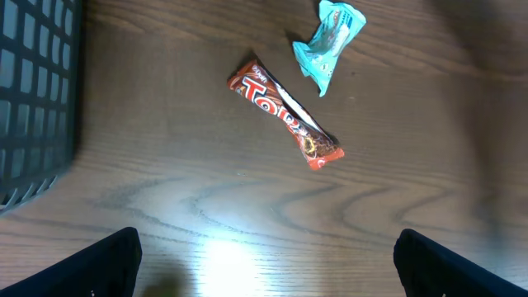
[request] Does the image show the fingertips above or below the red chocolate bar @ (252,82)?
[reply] below
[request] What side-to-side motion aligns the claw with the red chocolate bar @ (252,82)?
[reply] left by 1.7 centimetres
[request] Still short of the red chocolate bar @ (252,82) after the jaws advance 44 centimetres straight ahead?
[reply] no
